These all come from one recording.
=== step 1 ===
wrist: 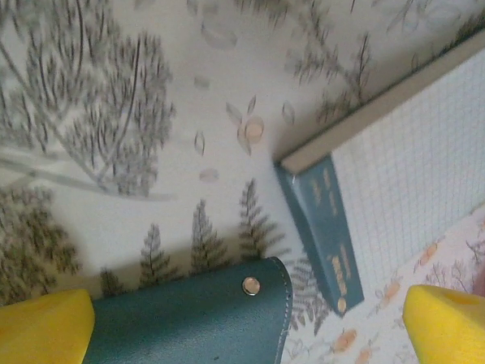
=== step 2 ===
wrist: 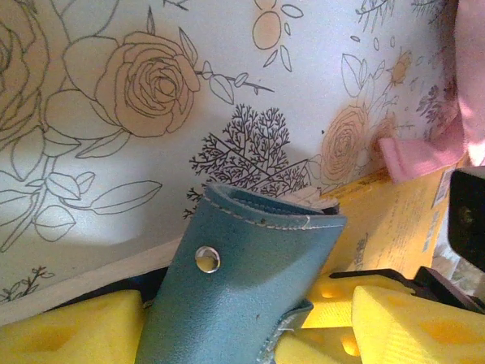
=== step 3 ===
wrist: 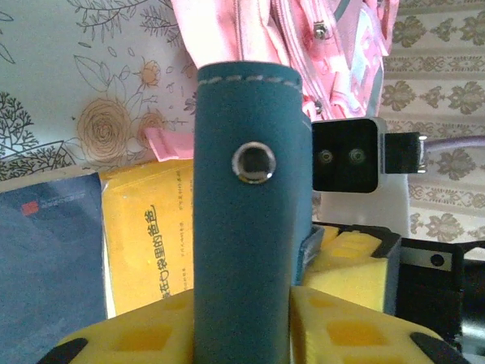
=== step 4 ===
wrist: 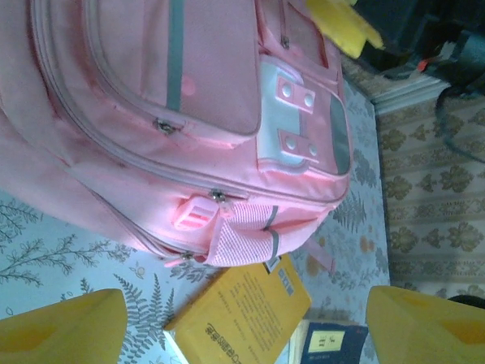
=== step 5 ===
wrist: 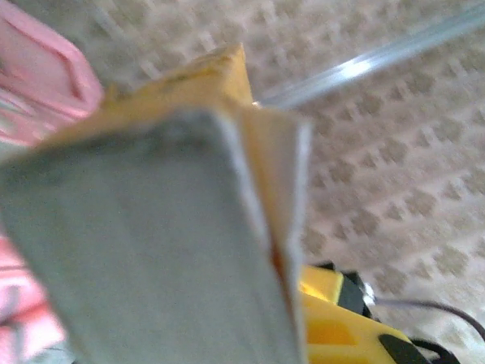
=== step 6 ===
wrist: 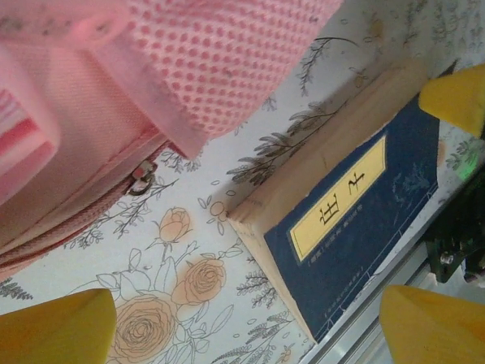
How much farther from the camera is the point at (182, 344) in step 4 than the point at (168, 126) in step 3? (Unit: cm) 7
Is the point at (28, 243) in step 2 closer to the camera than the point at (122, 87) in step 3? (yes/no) yes
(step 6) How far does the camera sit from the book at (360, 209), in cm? 21
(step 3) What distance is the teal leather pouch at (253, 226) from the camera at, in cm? 5
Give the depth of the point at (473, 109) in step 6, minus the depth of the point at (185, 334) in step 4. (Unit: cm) -17
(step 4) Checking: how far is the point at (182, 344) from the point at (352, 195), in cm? 50
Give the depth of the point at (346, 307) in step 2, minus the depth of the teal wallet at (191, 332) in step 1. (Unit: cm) 3
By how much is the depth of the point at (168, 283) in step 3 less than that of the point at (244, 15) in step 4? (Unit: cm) 6
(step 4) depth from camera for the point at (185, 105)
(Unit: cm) 24
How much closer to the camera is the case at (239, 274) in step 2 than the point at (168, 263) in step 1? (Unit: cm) 3
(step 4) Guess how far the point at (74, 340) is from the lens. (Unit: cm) 7
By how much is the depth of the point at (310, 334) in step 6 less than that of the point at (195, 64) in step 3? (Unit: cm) 4
